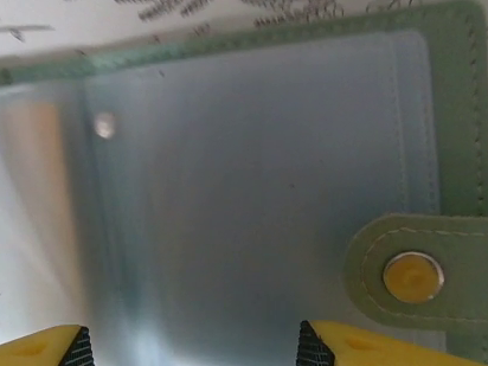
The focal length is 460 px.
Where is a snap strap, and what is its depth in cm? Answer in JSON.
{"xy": [413, 276], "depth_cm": 8.9}
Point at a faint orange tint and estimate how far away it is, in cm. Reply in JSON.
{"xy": [44, 156], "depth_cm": 11.0}
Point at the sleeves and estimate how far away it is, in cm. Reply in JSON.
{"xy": [257, 156], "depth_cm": 10.0}
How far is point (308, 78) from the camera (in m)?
0.096
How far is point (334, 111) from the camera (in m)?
0.096
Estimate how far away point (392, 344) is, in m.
0.077
